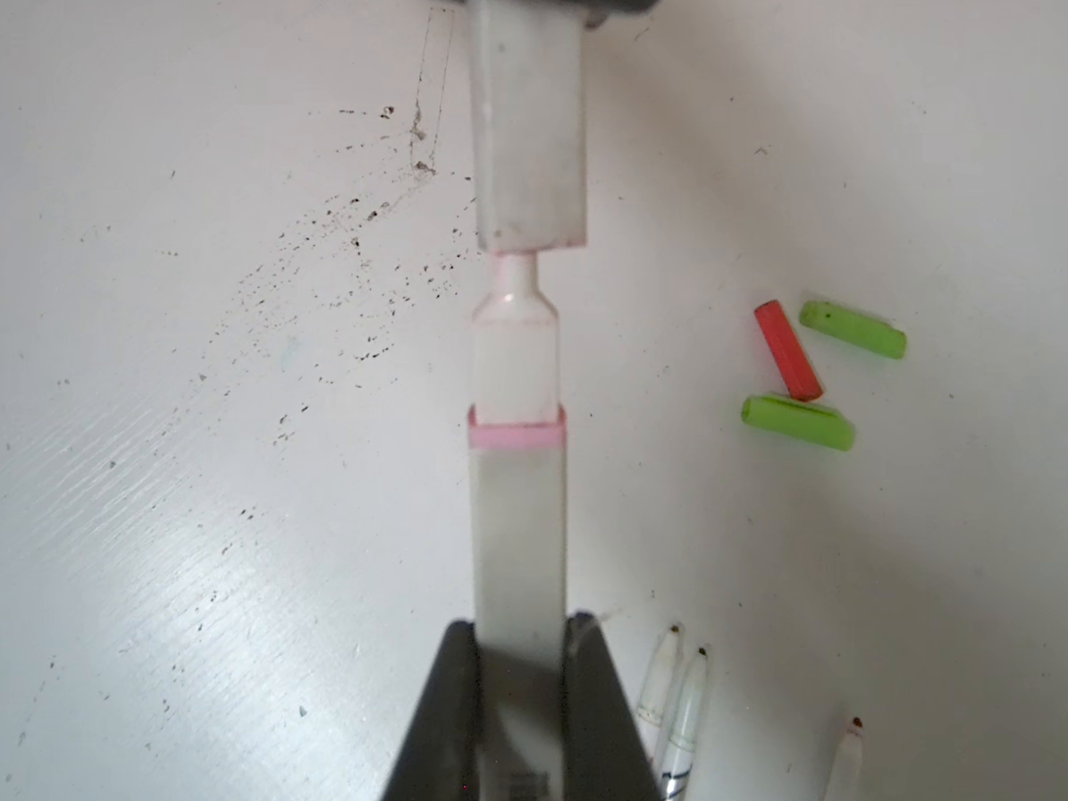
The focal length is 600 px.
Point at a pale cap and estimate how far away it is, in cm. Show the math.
Pixel: (531, 144)
Edges: (473, 122), (584, 118)
Size in pixels = √((584 − 473)² + (122 − 118)²) = 111 px
Physical size ≈ 1.3 cm
Distance from the camera = focal length × physical size ÷ size in pixels = 600 × 1.3 ÷ 111 = 7.0 cm
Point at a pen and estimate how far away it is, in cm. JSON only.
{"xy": [518, 515], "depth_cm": 8.1}
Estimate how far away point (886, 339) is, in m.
0.259
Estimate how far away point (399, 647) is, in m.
0.221
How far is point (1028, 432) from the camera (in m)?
0.258
